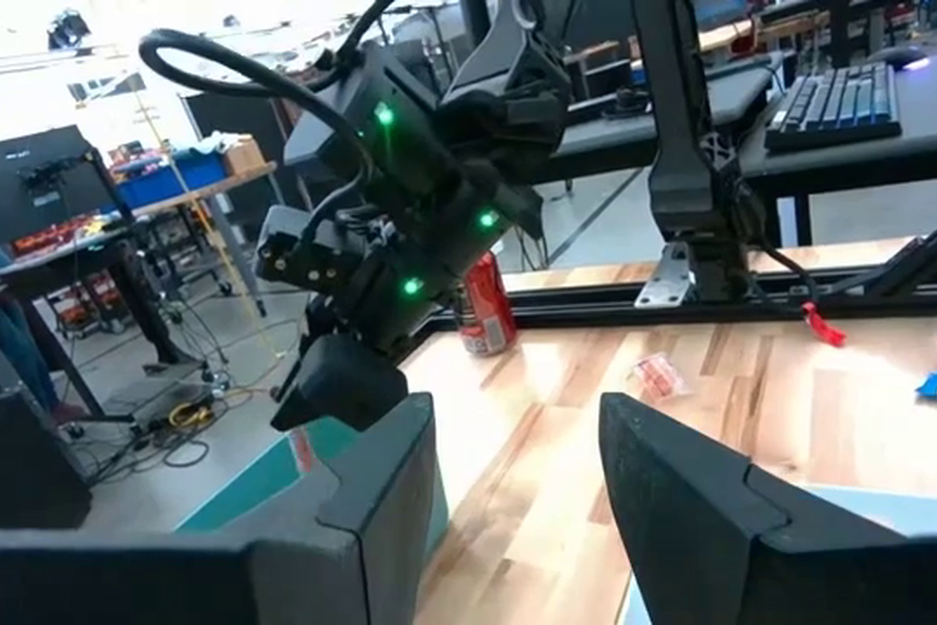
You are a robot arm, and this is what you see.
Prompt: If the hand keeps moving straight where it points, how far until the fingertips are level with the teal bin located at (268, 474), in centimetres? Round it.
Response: The approach depth from the fingertips to the teal bin located at (268, 474) is about 27 cm.

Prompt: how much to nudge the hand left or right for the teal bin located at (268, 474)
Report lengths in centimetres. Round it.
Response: Laterally, the teal bin located at (268, 474) lies away from the gripper tips by 17 cm to the left.

